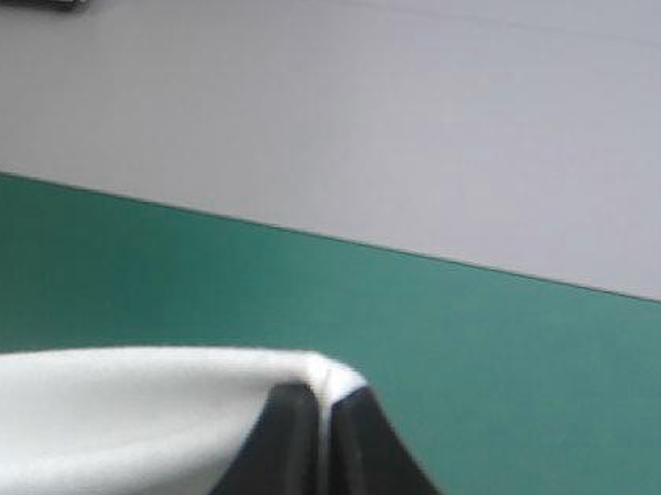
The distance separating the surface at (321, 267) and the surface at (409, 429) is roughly 16.3 cm.
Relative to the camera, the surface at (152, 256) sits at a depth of 66.7 cm.
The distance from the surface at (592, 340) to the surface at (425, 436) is 16.4 cm.
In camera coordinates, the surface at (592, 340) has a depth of 62.9 cm.
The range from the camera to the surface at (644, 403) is 59.4 cm.
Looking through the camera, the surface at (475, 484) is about 55.1 cm away.
